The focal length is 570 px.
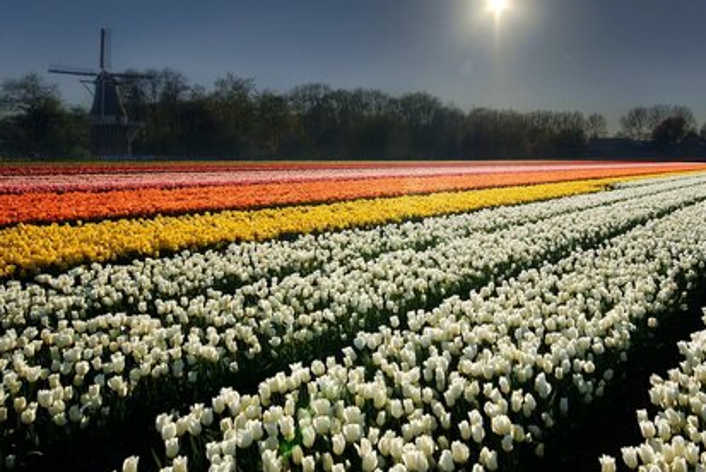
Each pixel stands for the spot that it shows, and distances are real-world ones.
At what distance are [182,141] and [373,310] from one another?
6957 centimetres

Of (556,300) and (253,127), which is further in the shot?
(253,127)

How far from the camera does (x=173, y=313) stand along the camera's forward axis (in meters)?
6.27

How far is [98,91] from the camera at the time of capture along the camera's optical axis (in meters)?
65.9

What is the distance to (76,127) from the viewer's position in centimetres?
6327

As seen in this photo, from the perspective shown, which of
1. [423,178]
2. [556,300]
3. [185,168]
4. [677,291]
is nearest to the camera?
[556,300]

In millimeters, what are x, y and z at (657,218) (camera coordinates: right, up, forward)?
(8032, 467, 14413)

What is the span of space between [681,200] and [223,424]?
61.3 ft

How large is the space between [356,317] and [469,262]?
3.24m

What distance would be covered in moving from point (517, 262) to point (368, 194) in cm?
1072

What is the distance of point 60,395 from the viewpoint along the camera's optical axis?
3.91 m

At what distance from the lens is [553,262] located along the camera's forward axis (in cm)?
937

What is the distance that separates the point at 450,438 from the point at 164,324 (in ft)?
11.5

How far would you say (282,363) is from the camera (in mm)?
5128

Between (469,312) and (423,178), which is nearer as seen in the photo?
(469,312)

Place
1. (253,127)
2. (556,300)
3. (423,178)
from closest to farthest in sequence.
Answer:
(556,300) → (423,178) → (253,127)

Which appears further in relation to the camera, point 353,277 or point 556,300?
point 353,277

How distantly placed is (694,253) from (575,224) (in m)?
3.54

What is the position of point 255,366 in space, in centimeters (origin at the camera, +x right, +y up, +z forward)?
(-82, -111, 498)

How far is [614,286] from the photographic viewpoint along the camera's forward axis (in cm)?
690

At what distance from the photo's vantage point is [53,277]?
26.4 ft

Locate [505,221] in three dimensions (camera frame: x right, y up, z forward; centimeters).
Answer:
(361, 34, 1322)

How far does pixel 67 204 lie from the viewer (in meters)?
14.7
